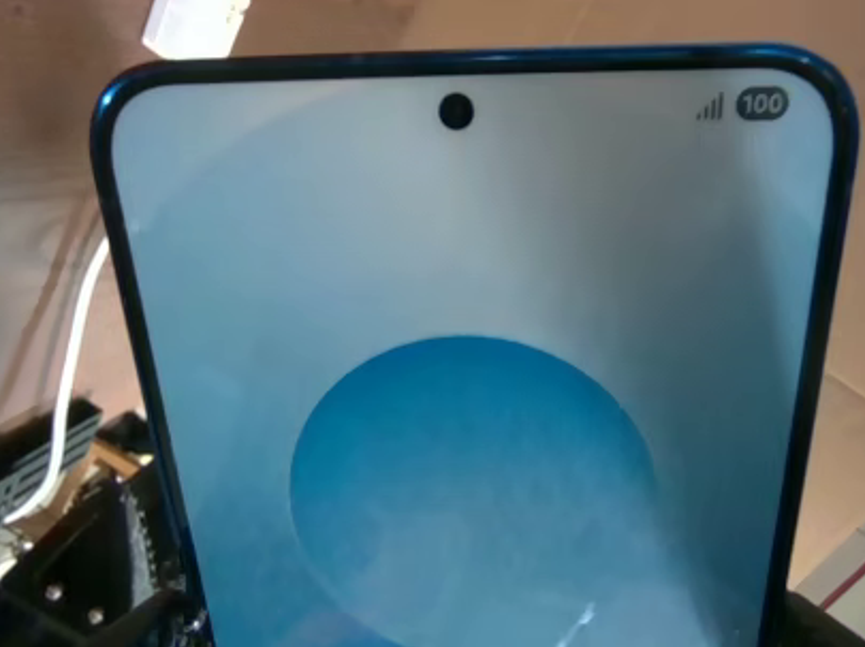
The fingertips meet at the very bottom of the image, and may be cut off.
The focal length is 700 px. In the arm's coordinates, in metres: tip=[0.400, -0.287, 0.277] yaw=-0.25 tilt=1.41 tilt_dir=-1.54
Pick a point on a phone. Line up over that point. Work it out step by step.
Phone: at (475, 255)
Where the gripper would land: (480, 627)
Gap right in the picture: about 0.042 m
Gap up in the picture: about 0.015 m
Picture right, in the arm's axes = (cos(yaw), sin(yaw)) = (cos(-0.25), sin(-0.25)) = (0.969, -0.247)
Picture up, in the arm's axes = (-sin(yaw), cos(yaw)) = (0.247, 0.969)
Move = gap right * picture right + gap up * picture up = 0.042 * (0.969, -0.247) + 0.015 * (0.247, 0.969) = (0.044, 0.004) m
Goal = tip + move = (0.400, -0.287) + (0.044, 0.004) = (0.444, -0.283) m
Distance to move = sqrt(0.044^2 + 0.004^2) = 0.044 m
Lined up to begin with (within 0.02 m)? 0.044 >= 0.02, so no
